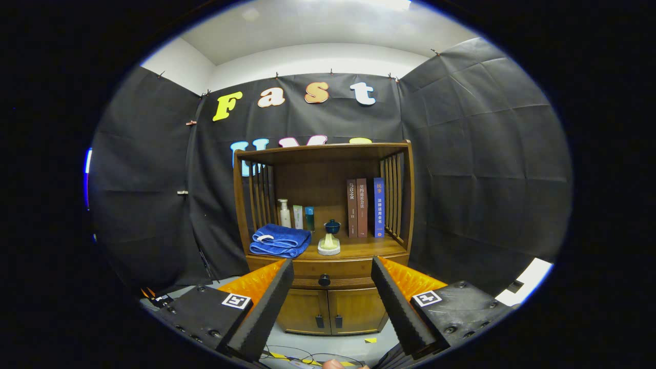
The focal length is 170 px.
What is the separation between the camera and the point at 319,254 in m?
0.508

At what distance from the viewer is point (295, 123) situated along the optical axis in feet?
3.632

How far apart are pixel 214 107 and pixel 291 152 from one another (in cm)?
132.0

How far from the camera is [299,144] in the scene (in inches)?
43.69

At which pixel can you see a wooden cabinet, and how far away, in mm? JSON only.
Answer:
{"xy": [328, 302], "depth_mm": 491}

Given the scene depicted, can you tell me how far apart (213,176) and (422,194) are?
1.555 meters

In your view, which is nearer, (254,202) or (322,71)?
(254,202)

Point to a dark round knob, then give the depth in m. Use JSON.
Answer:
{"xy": [324, 280], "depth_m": 0.434}

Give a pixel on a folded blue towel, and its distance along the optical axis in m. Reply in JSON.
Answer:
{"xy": [280, 240], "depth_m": 0.514}

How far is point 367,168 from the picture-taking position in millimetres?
800

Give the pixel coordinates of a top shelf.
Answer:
[328, 151]

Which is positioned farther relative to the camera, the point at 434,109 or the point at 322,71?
the point at 322,71

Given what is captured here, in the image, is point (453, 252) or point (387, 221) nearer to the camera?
point (387, 221)

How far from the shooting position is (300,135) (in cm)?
111.0

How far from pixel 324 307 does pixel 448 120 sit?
1277 millimetres

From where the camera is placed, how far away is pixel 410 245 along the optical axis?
0.462 metres

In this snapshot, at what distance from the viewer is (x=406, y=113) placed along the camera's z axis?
3.606 feet

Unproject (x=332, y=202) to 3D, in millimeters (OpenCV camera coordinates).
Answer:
(4, 62, 813)

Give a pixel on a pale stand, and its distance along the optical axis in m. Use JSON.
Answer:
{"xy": [330, 238], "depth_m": 0.533}

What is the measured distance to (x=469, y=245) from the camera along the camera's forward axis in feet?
2.082

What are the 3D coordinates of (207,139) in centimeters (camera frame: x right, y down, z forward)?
(-104.5, -50.1, 106.1)

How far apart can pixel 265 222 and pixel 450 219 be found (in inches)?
39.08

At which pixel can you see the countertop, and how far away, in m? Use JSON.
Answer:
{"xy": [366, 248], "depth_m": 0.540}
